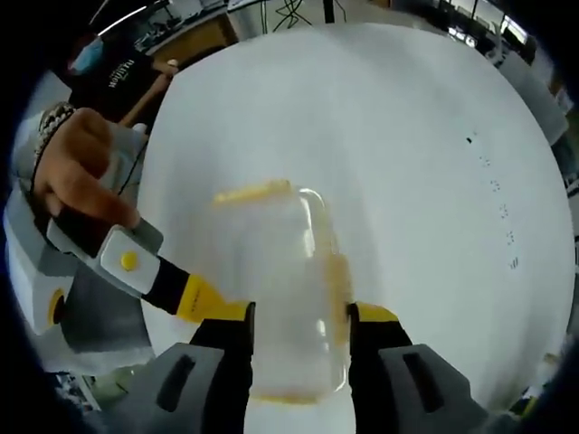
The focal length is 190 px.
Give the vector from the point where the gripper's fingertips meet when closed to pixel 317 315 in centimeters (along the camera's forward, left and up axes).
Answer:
(5.6, -1.1, -4.5)

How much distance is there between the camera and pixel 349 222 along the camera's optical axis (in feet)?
0.657

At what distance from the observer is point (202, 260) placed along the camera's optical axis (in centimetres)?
21.8

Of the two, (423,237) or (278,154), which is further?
(278,154)

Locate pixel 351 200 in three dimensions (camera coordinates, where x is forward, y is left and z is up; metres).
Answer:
(0.205, -0.060, 0.022)

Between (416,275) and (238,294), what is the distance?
20.2cm

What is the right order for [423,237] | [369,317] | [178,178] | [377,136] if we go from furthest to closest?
[178,178], [377,136], [423,237], [369,317]

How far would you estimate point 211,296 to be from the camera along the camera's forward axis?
95mm

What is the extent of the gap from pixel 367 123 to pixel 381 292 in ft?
0.700

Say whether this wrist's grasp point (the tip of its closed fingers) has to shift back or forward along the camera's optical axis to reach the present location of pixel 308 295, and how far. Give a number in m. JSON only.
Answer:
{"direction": "forward", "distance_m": 0.063}

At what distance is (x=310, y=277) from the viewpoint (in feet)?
0.637

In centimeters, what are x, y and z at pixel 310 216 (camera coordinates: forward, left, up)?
(20.9, -1.5, 0.4)

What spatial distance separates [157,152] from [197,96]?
14.7cm

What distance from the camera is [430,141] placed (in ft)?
0.672

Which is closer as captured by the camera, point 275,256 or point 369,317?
point 369,317

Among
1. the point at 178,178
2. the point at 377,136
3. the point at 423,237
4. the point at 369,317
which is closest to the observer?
the point at 369,317

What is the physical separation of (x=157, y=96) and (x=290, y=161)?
76.0 centimetres

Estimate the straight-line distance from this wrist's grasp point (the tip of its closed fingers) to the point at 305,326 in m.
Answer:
0.081

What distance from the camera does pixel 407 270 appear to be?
0.583 ft

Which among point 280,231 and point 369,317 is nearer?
point 369,317

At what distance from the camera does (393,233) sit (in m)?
0.190

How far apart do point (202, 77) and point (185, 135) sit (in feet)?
0.676

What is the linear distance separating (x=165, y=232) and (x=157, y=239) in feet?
0.621

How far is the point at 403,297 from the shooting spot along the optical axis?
172 mm

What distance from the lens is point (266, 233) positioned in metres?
0.212

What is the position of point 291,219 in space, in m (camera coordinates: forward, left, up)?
(0.212, 0.006, 0.001)

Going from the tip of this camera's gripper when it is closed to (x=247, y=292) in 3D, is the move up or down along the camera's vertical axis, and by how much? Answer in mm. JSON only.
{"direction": "down", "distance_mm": 26}
